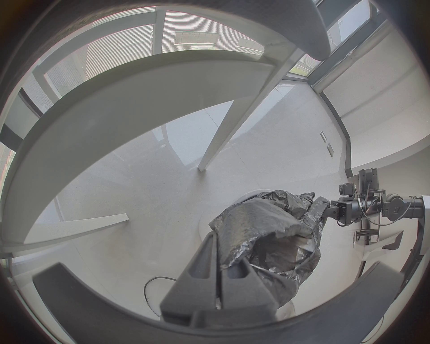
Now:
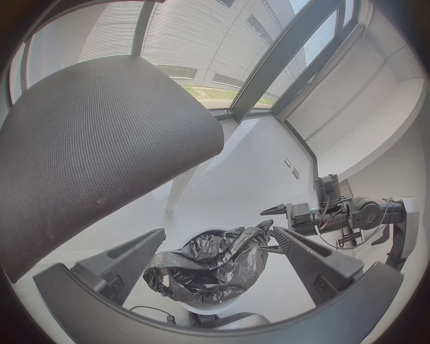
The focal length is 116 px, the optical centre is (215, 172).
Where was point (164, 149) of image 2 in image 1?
moved
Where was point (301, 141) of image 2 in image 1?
[336, 117]
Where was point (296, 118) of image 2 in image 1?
[332, 92]
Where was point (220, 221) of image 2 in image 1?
[255, 188]
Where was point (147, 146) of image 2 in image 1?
moved
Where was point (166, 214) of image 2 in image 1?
[198, 175]
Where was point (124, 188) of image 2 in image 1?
moved
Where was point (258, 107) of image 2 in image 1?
[293, 72]
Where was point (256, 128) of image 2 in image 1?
[291, 94]
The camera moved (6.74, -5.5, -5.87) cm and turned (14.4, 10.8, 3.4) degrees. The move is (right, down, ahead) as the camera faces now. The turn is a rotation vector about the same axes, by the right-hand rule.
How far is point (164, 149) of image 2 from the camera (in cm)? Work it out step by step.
Same point in image 1: it moved, so can't triangulate
Estimated depth ≈ 9.0 cm
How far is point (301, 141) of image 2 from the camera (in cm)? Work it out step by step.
Same point in image 1: (336, 117)
Lens distortion: too large to triangulate
Estimated depth ≈ 213.3 cm
